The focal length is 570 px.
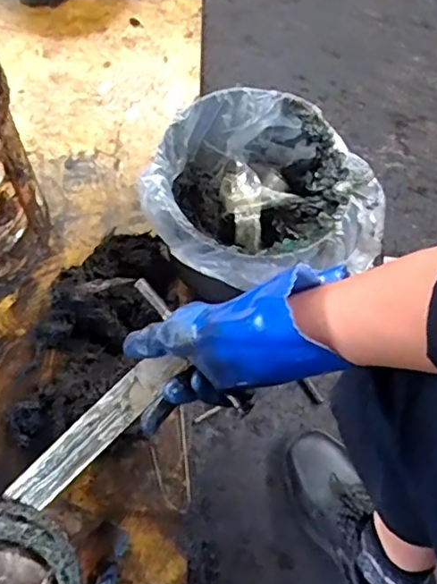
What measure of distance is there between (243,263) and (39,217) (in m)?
0.35

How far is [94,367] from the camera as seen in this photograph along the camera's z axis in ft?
2.69

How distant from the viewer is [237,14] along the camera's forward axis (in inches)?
48.12

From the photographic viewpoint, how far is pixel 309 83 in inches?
45.58

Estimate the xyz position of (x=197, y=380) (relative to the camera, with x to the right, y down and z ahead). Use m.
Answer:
(-0.017, 0.074, 0.488)

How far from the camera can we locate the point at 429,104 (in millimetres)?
1174

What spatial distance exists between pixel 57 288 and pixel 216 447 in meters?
0.34

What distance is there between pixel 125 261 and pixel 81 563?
1.455 feet

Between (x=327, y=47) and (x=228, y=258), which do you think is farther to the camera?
(x=327, y=47)

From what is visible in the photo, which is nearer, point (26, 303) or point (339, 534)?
point (339, 534)

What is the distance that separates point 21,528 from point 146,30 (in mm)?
1013

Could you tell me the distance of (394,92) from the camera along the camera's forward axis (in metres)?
1.17

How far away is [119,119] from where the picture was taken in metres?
1.08

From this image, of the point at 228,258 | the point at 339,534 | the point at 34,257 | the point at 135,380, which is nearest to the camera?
the point at 135,380

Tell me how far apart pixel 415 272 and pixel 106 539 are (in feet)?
1.46

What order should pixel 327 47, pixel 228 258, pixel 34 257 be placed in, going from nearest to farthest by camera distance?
pixel 228 258 < pixel 34 257 < pixel 327 47

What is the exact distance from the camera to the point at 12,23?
3.904 ft

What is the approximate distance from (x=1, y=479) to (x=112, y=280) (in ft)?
1.00

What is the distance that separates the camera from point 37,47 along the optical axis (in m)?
1.15

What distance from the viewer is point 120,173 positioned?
102.8 centimetres

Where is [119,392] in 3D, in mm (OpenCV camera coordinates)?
(-91, 91, 532)

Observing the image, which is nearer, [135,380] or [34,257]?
[135,380]

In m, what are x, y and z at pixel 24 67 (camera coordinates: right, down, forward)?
(-0.389, -0.451, 1.126)
